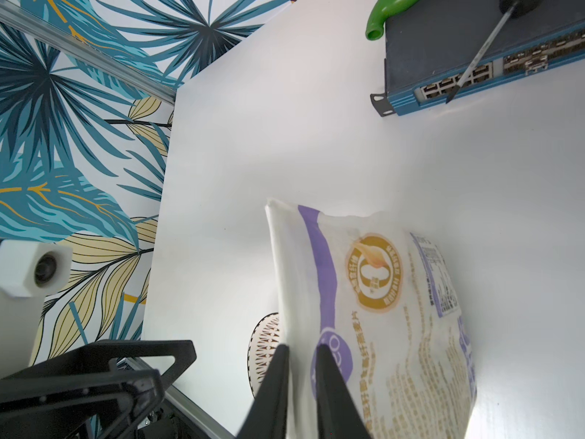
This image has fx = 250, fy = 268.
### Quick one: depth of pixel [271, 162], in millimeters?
approximately 432 mm

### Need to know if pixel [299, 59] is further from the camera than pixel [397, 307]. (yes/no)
yes

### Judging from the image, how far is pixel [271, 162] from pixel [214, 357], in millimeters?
approximately 344 mm

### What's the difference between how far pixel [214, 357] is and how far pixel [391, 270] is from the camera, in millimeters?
approximately 303 mm

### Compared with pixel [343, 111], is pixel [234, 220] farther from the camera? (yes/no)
yes

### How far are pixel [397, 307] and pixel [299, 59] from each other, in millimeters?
approximately 421 mm

